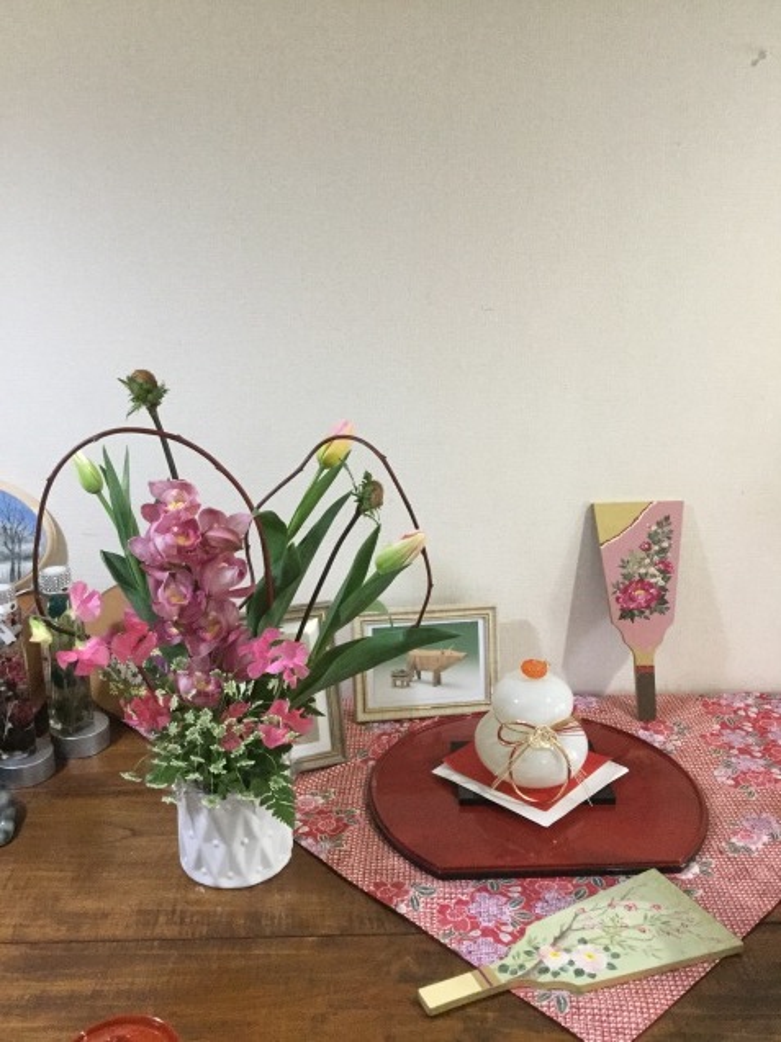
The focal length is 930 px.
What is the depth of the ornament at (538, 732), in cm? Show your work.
Edge pixels: (531, 659), (531, 789)
True size ≈ 13.8 cm
Apparent size = 789 - 659 = 130 px
Distance from the camera = focal length × true size / apparent size = 930 × 13.8 / 130 = 98.7 cm
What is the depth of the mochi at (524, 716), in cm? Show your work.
Edge pixels: (530, 659), (530, 789)
True size ≈ 13.8 cm
Apparent size = 789 - 659 = 130 px
Distance from the camera = focal length × true size / apparent size = 930 × 13.8 / 130 = 98.7 cm
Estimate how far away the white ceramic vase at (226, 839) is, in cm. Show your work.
Edge pixels: (177, 839), (293, 839)
True size ≈ 11.3 cm
Apparent size = 293 - 177 = 116 px
Distance from the camera = focal length × true size / apparent size = 930 × 11.3 / 116 = 90.6 cm
